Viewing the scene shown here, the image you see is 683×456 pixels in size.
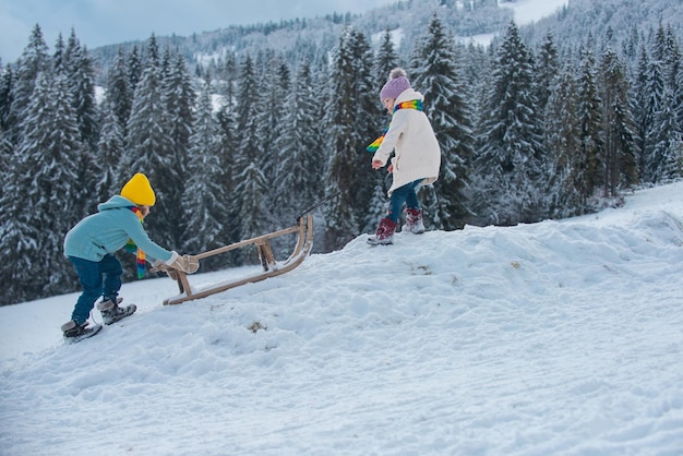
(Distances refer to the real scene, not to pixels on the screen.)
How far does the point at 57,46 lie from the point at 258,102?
2075 cm

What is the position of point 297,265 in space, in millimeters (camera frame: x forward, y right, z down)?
(7211, -641, 546)

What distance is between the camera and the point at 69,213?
32.6m

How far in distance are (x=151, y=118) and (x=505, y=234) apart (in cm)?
3287

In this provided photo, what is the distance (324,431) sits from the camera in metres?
3.44

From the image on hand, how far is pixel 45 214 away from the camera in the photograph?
31.5m

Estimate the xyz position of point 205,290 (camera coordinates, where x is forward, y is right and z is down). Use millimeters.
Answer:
(6418, -1755, 811)

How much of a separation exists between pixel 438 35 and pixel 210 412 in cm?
2728

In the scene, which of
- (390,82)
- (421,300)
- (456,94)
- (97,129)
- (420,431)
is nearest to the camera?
(420,431)

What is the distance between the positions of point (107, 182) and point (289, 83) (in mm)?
20778

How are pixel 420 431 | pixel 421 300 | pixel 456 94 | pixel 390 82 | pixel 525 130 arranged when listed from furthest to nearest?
pixel 525 130
pixel 456 94
pixel 390 82
pixel 421 300
pixel 420 431

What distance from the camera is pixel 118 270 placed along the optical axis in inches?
268

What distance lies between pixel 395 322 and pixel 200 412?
7.61 feet

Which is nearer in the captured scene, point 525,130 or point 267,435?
point 267,435

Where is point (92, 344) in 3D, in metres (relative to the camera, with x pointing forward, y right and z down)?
(5.86, -2.94, 1.37)

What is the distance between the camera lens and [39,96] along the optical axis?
3192 centimetres

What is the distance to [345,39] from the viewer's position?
31641 millimetres

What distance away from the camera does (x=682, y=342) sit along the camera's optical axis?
414cm

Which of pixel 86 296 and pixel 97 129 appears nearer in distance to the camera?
pixel 86 296

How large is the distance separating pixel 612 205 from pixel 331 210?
18.0 m

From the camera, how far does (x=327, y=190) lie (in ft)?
104

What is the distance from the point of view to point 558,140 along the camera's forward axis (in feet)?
108
